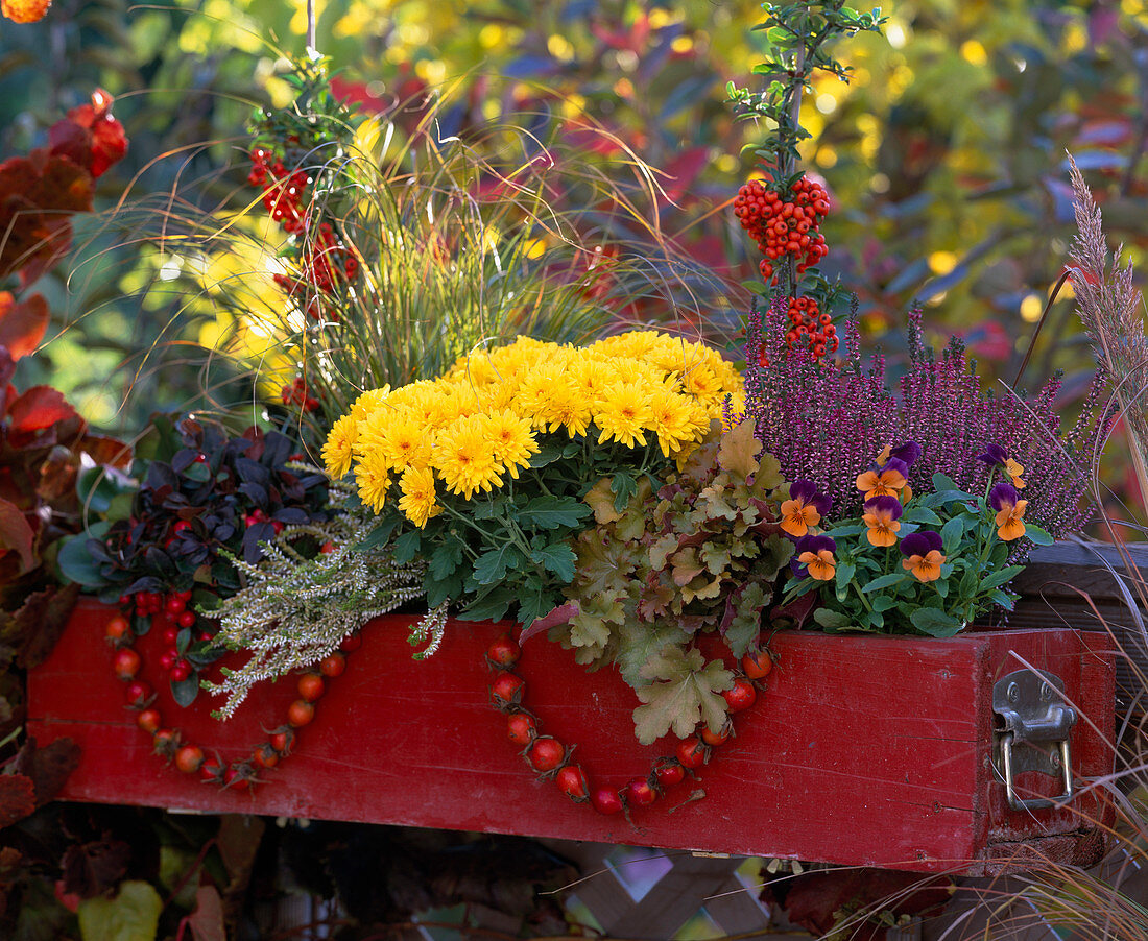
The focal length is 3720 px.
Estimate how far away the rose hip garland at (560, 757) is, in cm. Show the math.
Edge pixels: (487, 651), (755, 701)
True size ≈ 22.3 cm
Size in pixels = √((755 - 487)² + (701 - 651)²) = 273 px
Distance = focal length × true size / size in pixels = 3720 × 22.3 / 273 = 303.9 cm
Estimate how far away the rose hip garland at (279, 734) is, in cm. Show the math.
Edge pixels: (108, 619), (338, 676)
True size ≈ 20.3 cm
Size in pixels = √((338 - 108)² + (676 - 619)²) = 237 px
Distance = focal length × true size / size in pixels = 3720 × 20.3 / 237 = 318.6 cm
